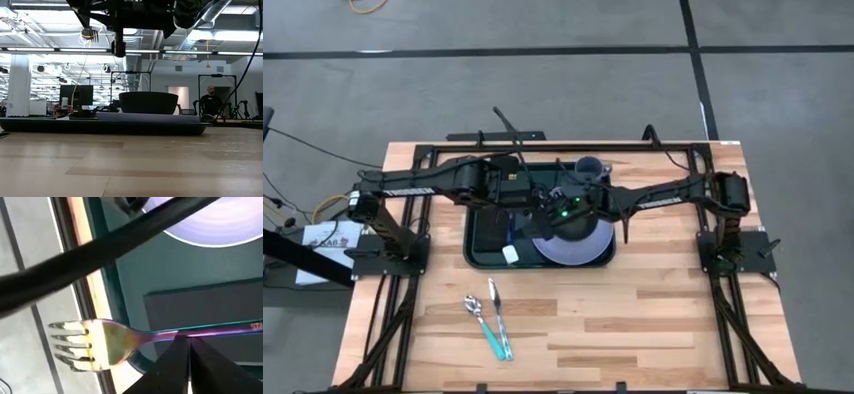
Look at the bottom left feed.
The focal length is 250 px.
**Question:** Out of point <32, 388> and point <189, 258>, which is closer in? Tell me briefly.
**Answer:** Point <189, 258> is closer to the camera.

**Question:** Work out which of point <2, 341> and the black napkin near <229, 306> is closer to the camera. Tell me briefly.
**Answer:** The black napkin near <229, 306> is closest.

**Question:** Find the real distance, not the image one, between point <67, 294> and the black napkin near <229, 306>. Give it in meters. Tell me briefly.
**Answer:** It comes to 1.53 m.

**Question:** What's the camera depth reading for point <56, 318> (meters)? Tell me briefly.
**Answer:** It's 1.88 m away.

